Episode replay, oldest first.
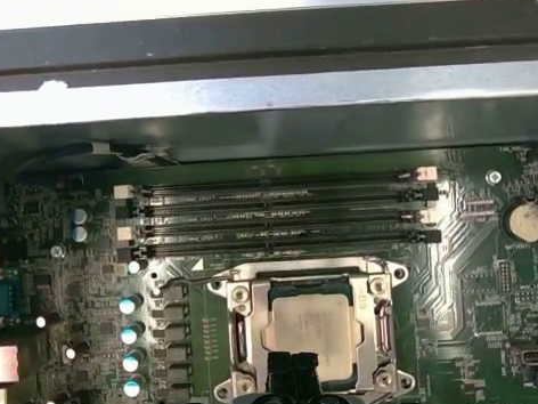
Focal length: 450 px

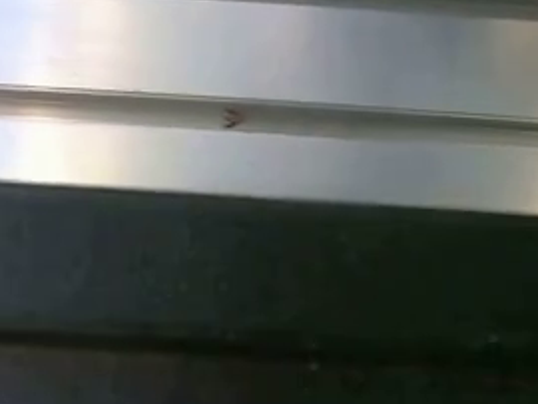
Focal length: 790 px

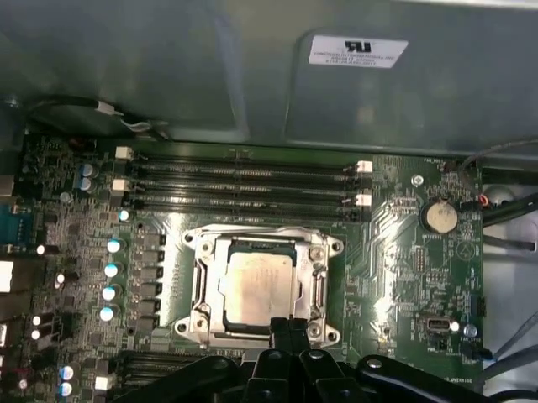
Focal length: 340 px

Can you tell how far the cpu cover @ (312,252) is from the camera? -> Depth: 207 mm.
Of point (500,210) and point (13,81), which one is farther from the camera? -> Point (500,210), by depth.
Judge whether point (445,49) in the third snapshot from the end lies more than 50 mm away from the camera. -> Yes.
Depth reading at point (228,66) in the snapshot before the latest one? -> Point (228,66) in the snapshot before the latest one sits about 237 mm away.
